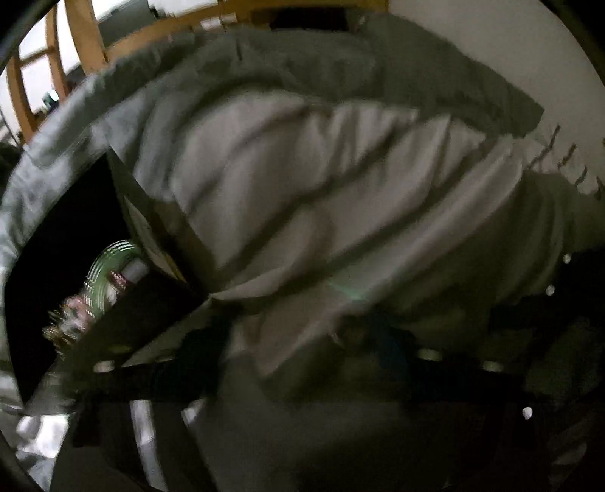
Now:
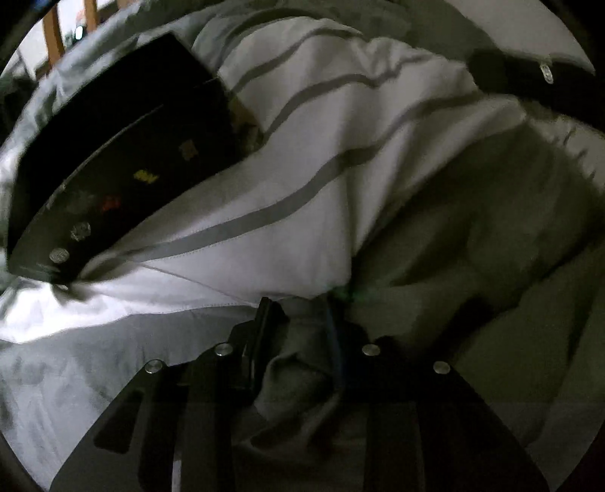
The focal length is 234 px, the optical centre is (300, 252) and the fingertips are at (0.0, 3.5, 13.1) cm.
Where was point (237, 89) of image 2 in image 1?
[190, 215]
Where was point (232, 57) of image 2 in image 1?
[180, 166]
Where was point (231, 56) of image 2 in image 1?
[179, 164]
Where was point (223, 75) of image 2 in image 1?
[175, 191]
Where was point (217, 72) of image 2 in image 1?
[167, 186]
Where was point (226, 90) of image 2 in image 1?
[174, 221]
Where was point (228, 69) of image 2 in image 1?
[178, 183]
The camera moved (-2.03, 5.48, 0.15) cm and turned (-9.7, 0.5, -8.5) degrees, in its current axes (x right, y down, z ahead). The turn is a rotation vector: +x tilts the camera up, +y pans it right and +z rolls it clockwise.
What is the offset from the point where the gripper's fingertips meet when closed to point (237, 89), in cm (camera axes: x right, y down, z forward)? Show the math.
In image 1: (190, 215)
Lens distortion: too large to triangulate
Depth ≈ 13.6 cm
Right of the camera ≈ -4.6 cm
Down from the camera ≈ -11.9 cm
Offset = (right, down, depth) - fingertips = (-4.6, -11.9, 13.6) - (0.0, 3.5, 13.1) = (-4.6, -15.4, 0.5) cm
Is that point where the fingertips would close? no
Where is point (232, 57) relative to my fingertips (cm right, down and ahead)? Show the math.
In image 1: (180, 166)
Lens distortion: too large to triangulate
Depth ≈ 13.6 cm
Right of the camera ≈ -5.6 cm
Down from the camera ≈ -16.0 cm
Offset = (right, down, depth) - fingertips = (-5.6, -16.0, 13.6) - (0.0, 3.5, 13.1) = (-5.6, -19.5, 0.5) cm
Is that point where the fingertips would close? no
